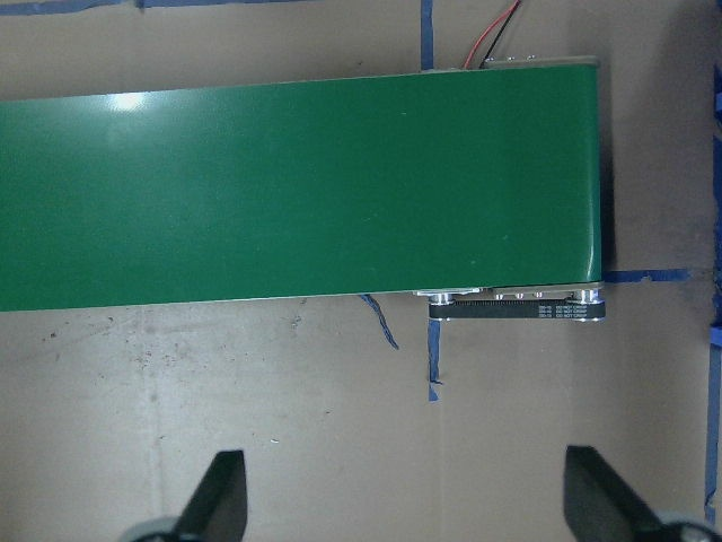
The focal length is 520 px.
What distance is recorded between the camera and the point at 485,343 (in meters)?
0.449

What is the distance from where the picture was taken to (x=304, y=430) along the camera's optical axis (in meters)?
0.459

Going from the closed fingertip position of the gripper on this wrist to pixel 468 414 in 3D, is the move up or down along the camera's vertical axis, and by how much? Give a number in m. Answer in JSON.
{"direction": "down", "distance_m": 0.067}

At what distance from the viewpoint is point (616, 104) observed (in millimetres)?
429

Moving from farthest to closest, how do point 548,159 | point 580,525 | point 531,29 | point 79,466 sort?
1. point 79,466
2. point 531,29
3. point 548,159
4. point 580,525

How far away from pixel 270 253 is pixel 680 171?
341 millimetres

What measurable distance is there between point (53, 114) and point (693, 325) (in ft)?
1.728

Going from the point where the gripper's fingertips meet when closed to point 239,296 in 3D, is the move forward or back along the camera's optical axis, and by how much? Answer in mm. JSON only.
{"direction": "forward", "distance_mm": 214}

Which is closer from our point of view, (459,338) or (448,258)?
(448,258)

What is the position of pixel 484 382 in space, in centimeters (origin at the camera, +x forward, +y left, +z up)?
(45.2, -10.4, -9.6)

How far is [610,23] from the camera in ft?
1.389

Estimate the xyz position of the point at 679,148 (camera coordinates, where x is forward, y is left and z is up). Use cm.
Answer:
(43.1, -26.1, 10.1)

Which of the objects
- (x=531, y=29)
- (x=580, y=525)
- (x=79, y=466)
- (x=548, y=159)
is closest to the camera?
(x=580, y=525)

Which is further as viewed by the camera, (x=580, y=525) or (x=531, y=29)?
(x=531, y=29)

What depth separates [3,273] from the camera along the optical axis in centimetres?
38.0

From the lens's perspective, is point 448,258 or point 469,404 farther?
point 469,404

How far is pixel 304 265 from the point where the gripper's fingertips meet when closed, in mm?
227

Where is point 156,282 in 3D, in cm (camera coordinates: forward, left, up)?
(37.5, 14.8, -0.8)

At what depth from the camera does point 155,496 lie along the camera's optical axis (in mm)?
467

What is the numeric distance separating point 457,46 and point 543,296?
0.214m

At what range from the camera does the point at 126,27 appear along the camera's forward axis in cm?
43.3

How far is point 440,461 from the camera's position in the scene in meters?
0.458

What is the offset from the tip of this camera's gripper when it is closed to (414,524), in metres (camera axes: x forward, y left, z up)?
(0.304, -0.034, -0.166)

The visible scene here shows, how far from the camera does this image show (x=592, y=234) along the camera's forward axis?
367mm

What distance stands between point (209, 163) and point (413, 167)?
0.143 metres

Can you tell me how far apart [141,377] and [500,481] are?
32.6 centimetres
